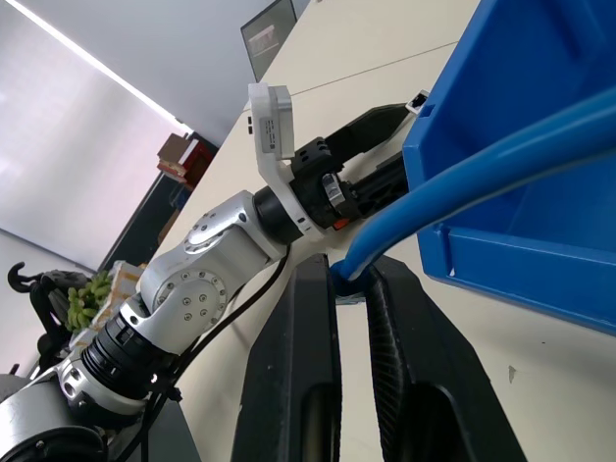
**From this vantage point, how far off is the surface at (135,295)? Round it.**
28 centimeters

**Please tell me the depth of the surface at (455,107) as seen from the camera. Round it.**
17 centimeters

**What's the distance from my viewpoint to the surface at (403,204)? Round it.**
6 centimeters

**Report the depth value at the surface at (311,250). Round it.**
33 centimeters

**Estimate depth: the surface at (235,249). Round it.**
28 centimeters

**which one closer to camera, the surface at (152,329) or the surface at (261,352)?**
the surface at (261,352)

